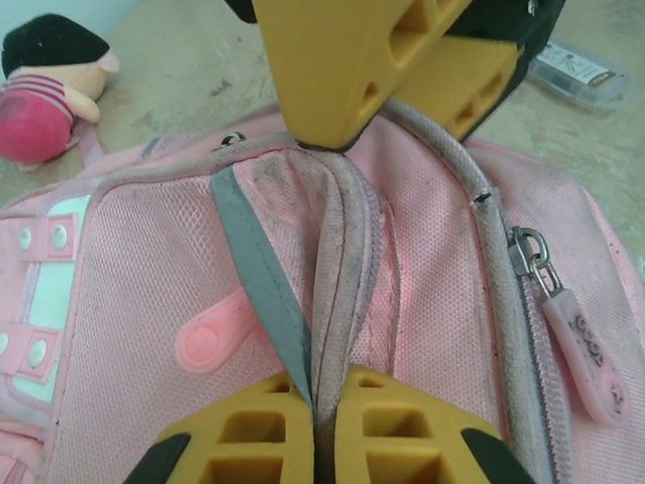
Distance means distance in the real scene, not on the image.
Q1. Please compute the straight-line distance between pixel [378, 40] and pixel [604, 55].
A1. ~40.6 cm

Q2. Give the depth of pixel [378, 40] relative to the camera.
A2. ~6.7 cm

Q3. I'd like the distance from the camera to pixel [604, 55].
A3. ~35.7 cm

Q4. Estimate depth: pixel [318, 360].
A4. ~7.9 cm

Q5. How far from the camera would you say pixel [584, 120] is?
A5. ~32.0 cm

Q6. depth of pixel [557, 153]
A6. ~30.5 cm

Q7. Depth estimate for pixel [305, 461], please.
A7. ~5.6 cm

